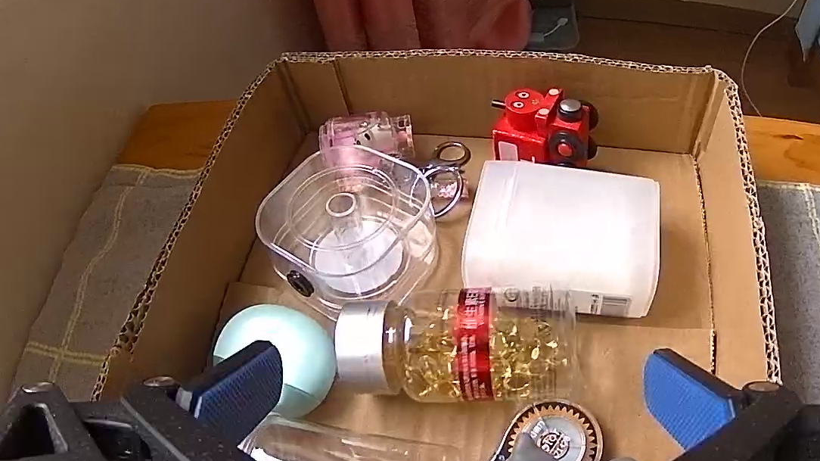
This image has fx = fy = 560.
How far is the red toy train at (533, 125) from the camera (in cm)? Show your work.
Physical span ≈ 5.1 cm
Opposite edges: (494, 124), (594, 128)
Span in pixels = √((594 − 494)² + (128 − 124)²) = 100 px
Depth = focal length × physical span ÷ span in pixels = 560 × 5.1 ÷ 100 = 28.6 cm
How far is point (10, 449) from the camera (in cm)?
6.0
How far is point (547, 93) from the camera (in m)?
0.293
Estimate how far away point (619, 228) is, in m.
0.232
